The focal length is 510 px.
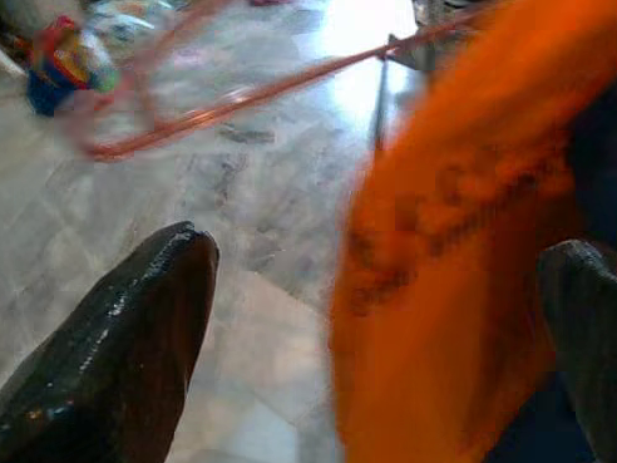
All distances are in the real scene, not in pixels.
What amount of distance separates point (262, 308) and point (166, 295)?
0.972 m

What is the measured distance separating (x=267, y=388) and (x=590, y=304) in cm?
87.9

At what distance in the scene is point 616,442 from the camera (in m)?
0.075

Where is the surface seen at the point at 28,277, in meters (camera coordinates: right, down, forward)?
(-0.612, 0.102, 1.149)

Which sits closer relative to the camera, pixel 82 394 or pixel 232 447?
pixel 82 394

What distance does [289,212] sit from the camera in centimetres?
124.5

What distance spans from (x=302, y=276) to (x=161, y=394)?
1016 mm

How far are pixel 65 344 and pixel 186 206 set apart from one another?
4.122 ft

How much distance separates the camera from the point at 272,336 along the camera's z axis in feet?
3.227

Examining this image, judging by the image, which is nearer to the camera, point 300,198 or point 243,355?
point 243,355

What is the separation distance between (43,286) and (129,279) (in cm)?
118.8

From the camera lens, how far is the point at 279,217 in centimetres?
123.6

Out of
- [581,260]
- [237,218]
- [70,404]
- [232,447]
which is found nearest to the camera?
[70,404]

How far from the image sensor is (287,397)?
2.938ft

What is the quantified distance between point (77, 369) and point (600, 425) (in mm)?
77

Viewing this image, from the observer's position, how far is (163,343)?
7.7 cm

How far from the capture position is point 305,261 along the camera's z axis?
112.1 centimetres

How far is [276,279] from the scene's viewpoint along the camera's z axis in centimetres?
109.0

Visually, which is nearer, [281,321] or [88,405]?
[88,405]

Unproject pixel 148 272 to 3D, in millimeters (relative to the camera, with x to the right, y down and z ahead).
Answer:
(-24, 6, 77)

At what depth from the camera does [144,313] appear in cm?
7.1

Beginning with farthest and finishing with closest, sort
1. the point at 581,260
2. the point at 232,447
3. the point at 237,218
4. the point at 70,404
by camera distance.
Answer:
the point at 237,218 → the point at 232,447 → the point at 581,260 → the point at 70,404

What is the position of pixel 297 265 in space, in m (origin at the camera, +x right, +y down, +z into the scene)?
(-0.022, 0.074, 1.116)
